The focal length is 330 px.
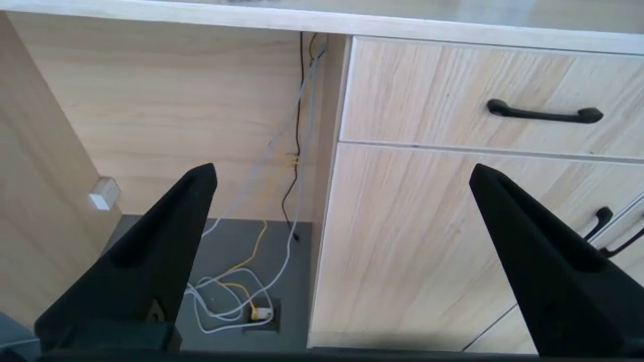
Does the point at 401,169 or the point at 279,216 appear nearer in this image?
the point at 401,169

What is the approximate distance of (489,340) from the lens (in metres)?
0.87

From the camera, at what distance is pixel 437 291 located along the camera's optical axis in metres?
0.67

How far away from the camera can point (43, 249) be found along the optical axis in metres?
0.96

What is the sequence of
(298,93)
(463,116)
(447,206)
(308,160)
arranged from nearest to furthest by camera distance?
(463,116), (447,206), (298,93), (308,160)

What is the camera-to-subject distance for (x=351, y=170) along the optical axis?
1.387 feet

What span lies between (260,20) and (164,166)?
0.99 metres

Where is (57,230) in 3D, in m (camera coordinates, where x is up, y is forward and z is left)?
(-0.129, 0.997, 0.777)

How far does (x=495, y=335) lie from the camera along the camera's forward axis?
0.84 meters

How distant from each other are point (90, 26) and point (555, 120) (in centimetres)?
99.0

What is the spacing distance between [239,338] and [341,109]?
94.7 centimetres

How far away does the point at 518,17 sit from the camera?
305 millimetres

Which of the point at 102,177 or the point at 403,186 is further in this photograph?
the point at 102,177

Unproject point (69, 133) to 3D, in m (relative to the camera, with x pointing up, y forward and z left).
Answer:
(0.162, 1.028, 0.765)

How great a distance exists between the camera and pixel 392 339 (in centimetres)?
88.5

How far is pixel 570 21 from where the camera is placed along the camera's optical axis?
304 millimetres

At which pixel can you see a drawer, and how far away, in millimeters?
(433, 96), 343 millimeters

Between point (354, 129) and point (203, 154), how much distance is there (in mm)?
849
